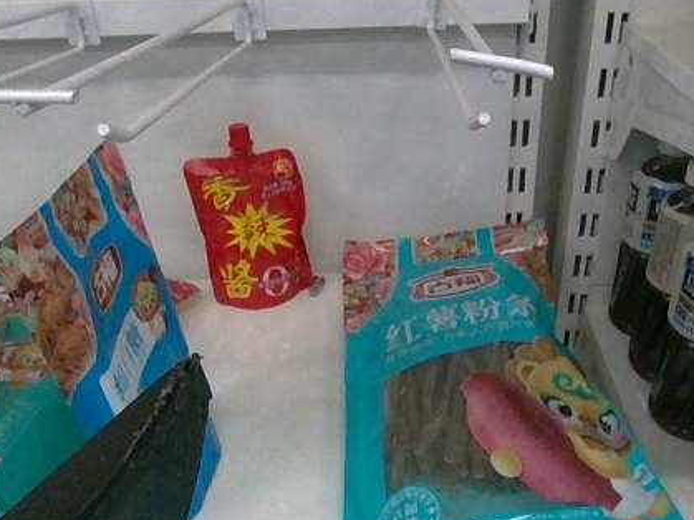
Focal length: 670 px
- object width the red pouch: 94 mm
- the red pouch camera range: 591 mm
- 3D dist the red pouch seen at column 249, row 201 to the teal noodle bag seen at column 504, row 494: 337 mm
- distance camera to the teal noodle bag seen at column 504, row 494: 392 mm
